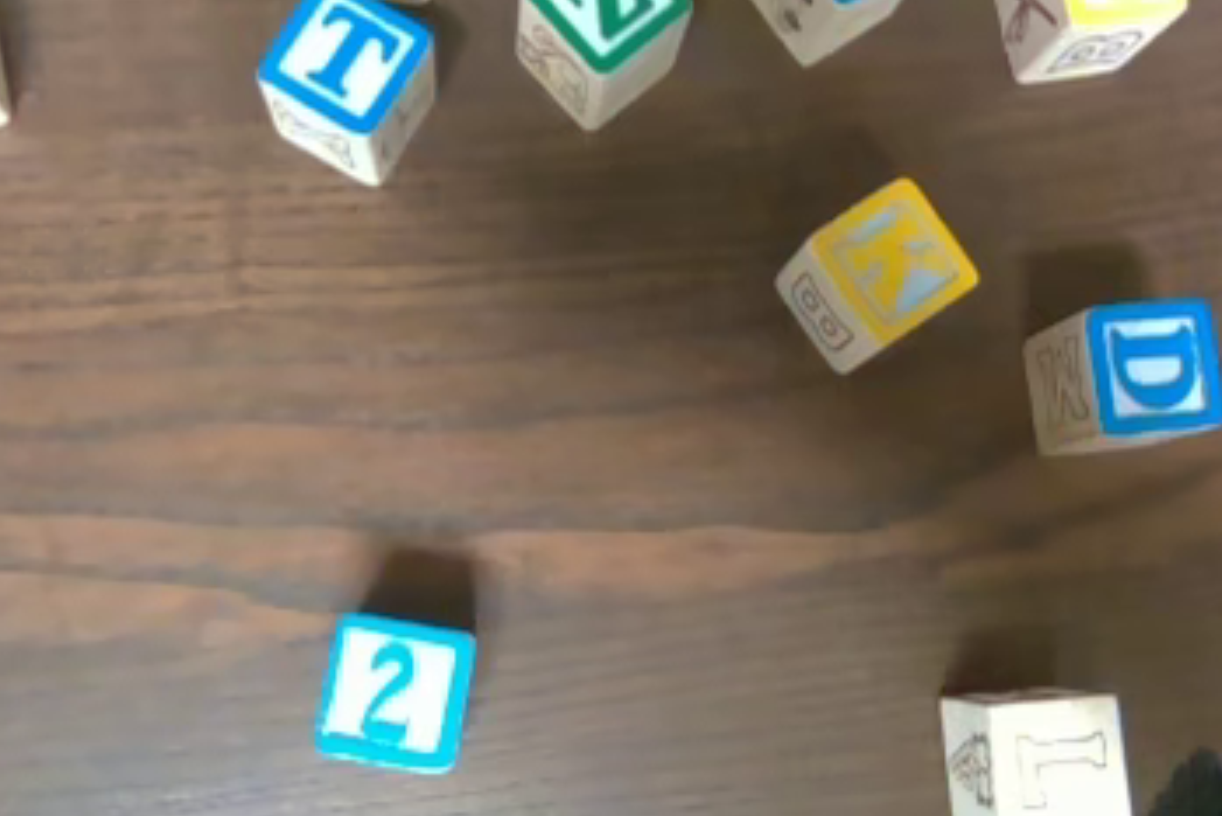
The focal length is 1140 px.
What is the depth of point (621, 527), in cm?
28.1
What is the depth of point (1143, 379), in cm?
26.1
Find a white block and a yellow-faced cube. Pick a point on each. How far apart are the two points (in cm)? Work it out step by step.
White block: pixel (1031, 744), depth ~ 25.0 cm
Yellow-faced cube: pixel (877, 274), depth ~ 26.0 cm
Gap across the image ~ 11.0 cm
Depth gap = 26.0 - 25.0 = 1.0 cm
Straight-line distance = sqrt(gap across the image**2 + depth gap**2) = sqrt(11.0**2 + 1.0**2) = 11.0 cm
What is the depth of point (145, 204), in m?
0.282
